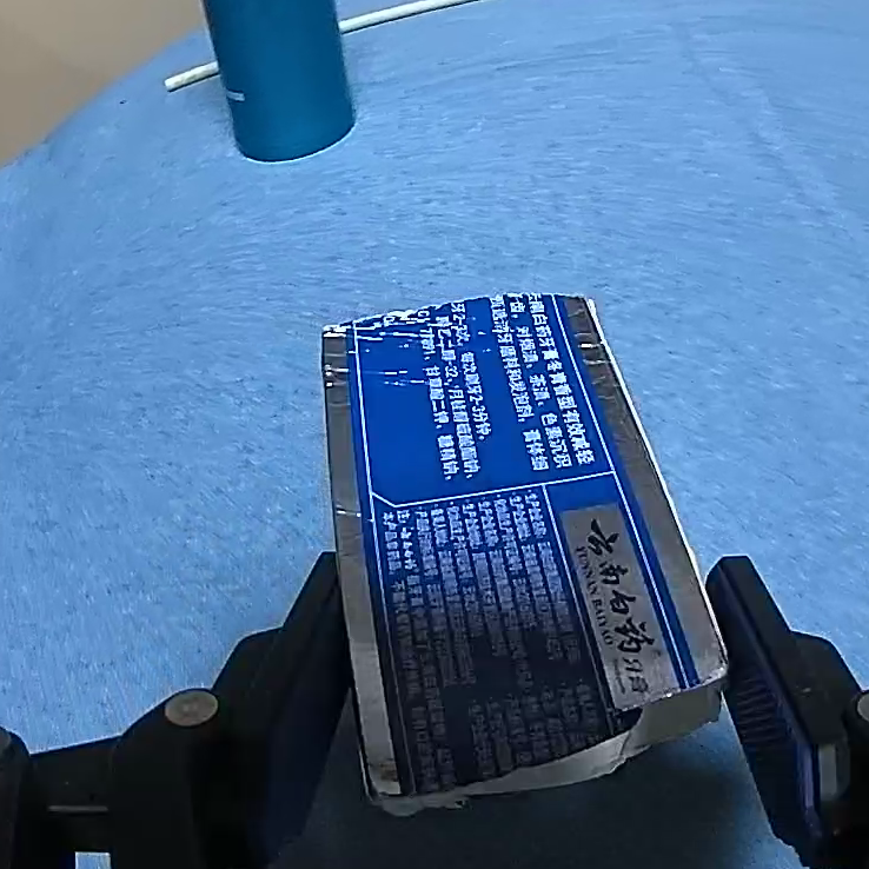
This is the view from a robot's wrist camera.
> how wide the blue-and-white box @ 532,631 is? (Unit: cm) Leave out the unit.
5.1
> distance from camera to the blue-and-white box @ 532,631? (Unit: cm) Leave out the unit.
9.5
